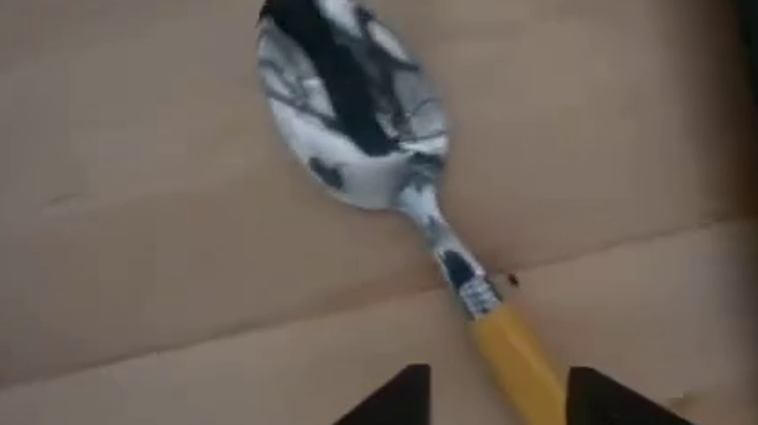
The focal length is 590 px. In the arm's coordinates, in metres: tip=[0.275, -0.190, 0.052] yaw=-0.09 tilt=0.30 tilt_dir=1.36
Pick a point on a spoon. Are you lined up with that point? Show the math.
Spoon: pixel (358, 114)
Spot straight below the gripper: (485, 354)
Offset right in the image ≈ -0.034 m
Offset up in the image ≈ 0.064 m
Image right, in the arm's axes = (cos(yaw), sin(yaw)) = (cos(-0.09), sin(-0.09)) = (0.996, -0.090)
Image up, in the arm's axes = (-sin(yaw), cos(yaw)) = (0.090, 0.996)
Move = offset right × image right + offset up × image up = -0.034 × (0.996, -0.090) + 0.064 × (0.090, 0.996) = (-0.028, 0.067) m
Target = tip + move = (0.275, -0.190) + (-0.028, 0.067) = (0.247, -0.123) m
Distance to move = √((-0.028)² + 0.067²) = 0.073 m
Lined up (within 0.02 m)? 0.073 ≥ 0.02, so no
